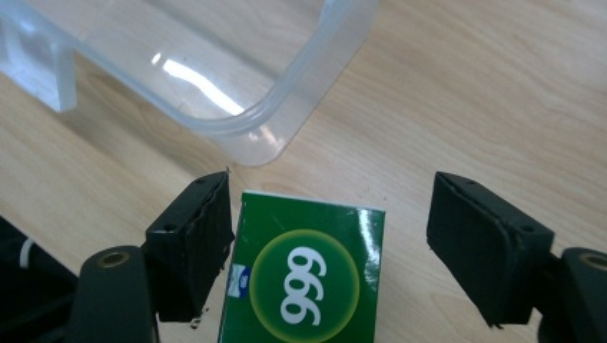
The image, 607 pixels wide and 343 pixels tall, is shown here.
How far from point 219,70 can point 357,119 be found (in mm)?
122

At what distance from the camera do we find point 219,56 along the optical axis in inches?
10.42

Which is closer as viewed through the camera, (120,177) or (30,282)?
(120,177)

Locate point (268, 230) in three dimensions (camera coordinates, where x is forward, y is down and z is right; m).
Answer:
(0.155, 0.030, -0.017)

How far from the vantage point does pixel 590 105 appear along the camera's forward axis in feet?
0.812

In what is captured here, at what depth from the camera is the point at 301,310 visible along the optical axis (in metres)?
0.147

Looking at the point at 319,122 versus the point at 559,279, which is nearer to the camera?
the point at 559,279

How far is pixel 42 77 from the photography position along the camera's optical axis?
0.190 meters

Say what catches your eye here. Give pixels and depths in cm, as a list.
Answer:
- green box [304,275]: 15.0 cm

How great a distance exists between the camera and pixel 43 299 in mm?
275

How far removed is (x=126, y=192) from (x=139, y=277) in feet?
0.694

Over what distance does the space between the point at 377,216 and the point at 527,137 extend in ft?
0.561

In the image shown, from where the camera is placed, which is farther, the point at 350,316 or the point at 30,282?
the point at 30,282

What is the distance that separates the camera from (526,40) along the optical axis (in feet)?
0.856

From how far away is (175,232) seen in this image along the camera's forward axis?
0.066 m

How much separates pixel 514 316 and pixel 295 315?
0.099 meters

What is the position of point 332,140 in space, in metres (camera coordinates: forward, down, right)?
(0.247, -0.024, 0.024)

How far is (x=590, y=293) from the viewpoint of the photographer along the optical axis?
5.3 centimetres
